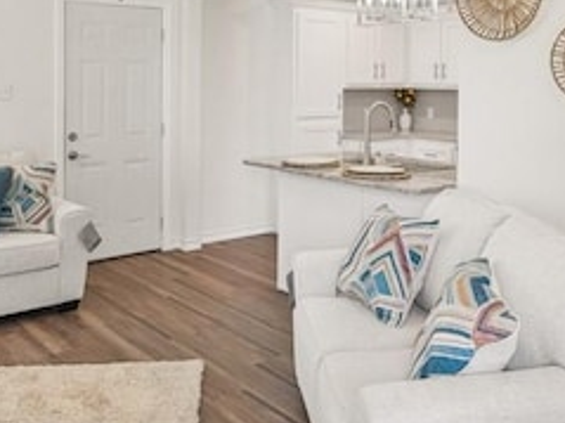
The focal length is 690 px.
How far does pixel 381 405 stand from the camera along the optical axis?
1939mm

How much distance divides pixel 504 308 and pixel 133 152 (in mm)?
4220

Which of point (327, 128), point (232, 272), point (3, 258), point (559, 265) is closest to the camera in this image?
point (559, 265)

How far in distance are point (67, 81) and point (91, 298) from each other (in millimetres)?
1721

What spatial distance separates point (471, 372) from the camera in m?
2.12

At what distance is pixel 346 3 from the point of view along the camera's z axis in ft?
21.2

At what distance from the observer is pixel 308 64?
630 centimetres

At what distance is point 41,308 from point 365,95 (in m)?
3.78

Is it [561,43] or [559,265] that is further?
[561,43]

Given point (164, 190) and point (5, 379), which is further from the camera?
point (164, 190)

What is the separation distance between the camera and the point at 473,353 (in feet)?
7.01

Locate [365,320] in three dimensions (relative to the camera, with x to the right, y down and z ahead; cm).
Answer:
(35, 43, 293)

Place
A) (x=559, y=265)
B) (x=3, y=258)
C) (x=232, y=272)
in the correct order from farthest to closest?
(x=232, y=272) > (x=3, y=258) > (x=559, y=265)

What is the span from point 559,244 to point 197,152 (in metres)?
4.12

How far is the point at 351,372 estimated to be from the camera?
8.14 feet

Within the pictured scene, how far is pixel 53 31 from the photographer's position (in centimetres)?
531

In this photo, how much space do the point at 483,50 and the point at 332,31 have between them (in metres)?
3.13

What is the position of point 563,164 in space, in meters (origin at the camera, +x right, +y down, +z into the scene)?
(1.32, -0.23, 3.16)

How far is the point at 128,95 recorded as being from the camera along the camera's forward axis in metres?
5.75

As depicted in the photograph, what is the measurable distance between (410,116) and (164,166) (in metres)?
2.72

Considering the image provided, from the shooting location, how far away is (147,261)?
5.85 meters

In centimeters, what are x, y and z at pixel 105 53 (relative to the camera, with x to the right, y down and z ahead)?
(-143, -131, 559)

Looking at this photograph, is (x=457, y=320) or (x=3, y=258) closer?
(x=457, y=320)
